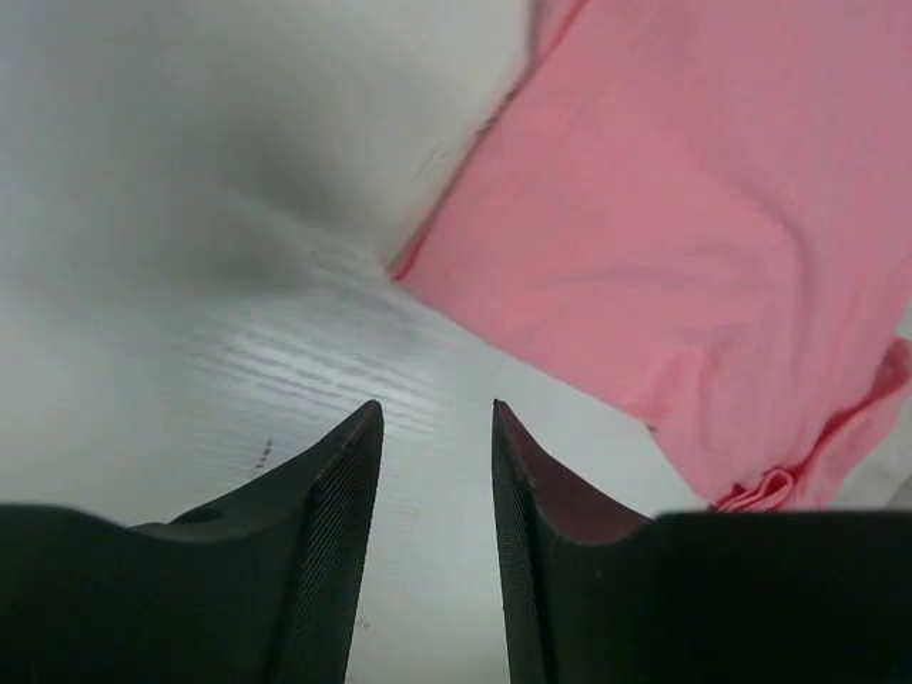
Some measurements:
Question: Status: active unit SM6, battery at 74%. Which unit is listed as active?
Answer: The active unit is SM6.

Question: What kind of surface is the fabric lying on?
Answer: It is lying on a smooth, pale, whitish surface.

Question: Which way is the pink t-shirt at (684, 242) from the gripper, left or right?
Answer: Right

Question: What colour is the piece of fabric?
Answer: The fabric is pink.

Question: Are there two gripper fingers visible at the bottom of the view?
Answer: Yes, two gripper fingers are visible at the bottom.

